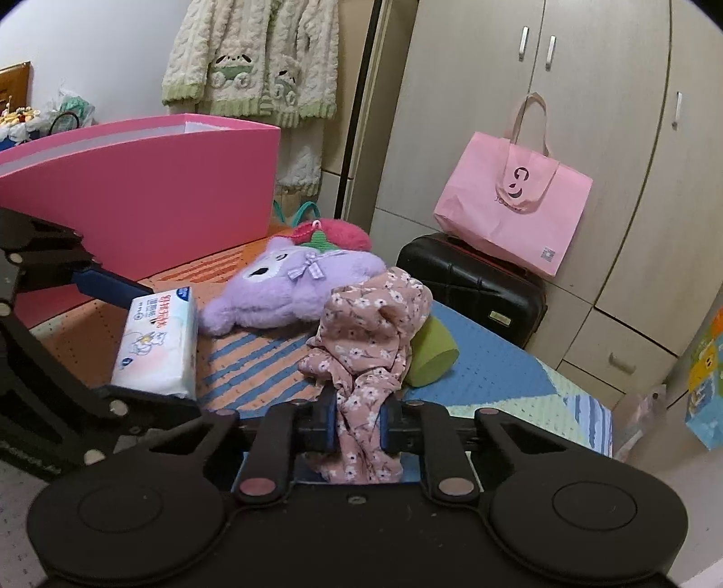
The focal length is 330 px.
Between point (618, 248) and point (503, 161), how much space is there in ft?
1.18

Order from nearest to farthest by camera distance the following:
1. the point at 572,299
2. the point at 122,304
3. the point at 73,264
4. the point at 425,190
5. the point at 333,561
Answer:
1. the point at 333,561
2. the point at 73,264
3. the point at 122,304
4. the point at 572,299
5. the point at 425,190

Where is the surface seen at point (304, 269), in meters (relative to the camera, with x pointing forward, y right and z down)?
(0.189, -0.029, -0.025)

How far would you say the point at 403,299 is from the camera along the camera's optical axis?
137 mm

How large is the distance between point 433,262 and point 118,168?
25.23 inches

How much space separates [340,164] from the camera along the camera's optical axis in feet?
3.65

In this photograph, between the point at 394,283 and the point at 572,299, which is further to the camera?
the point at 572,299

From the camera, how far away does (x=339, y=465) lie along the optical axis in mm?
108

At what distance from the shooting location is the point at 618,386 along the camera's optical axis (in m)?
0.74

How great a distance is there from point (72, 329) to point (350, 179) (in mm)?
1075

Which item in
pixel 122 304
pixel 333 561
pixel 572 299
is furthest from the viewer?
pixel 572 299

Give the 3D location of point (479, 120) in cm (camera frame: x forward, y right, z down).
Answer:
(70.0, 31.0, -48.5)

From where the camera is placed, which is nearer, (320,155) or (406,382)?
(406,382)

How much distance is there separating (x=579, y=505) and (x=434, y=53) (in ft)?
3.20

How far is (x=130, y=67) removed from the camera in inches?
33.36

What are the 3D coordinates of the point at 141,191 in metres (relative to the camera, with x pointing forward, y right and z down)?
(0.188, -0.148, -0.085)

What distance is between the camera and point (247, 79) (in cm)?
72.9

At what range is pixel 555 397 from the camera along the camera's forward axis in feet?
0.67

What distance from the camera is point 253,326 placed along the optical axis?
19.1cm

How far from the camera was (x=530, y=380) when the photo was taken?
0.703ft

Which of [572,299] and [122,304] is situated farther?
[572,299]

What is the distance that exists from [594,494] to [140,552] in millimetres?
79

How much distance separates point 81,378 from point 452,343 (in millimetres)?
209
